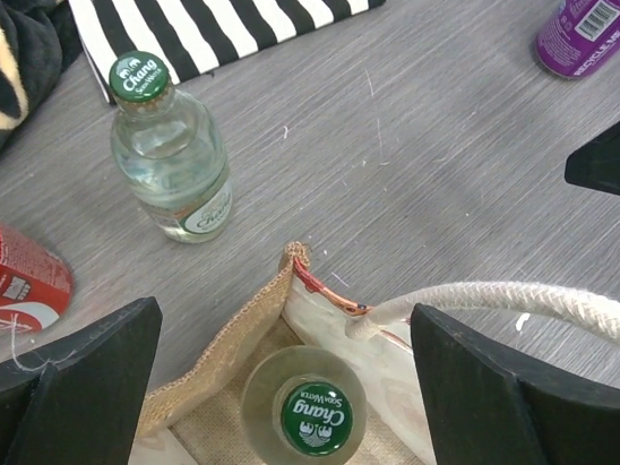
The green cap near 317,416: how wide?
(A) 3 cm
(B) 5 cm
(C) 10 cm
A
Range to the green cap near 317,416?
(A) 69 cm
(B) 16 cm
(C) 33 cm
B
Calculate the distance from the green cap near 317,416 to the purple can near 596,20.
(A) 39 cm
(B) 135 cm
(C) 21 cm
(D) 72 cm
A
